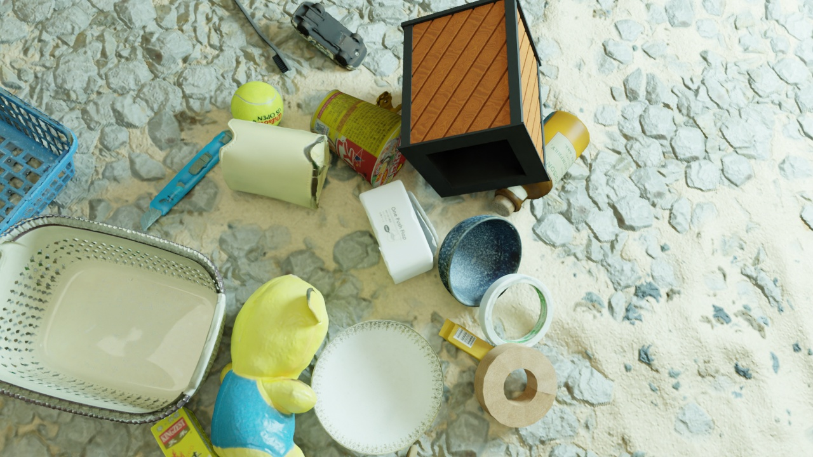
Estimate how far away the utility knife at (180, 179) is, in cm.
73.7
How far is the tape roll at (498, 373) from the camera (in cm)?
68.4
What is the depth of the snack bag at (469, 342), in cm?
70.9
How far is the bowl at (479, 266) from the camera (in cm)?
71.4
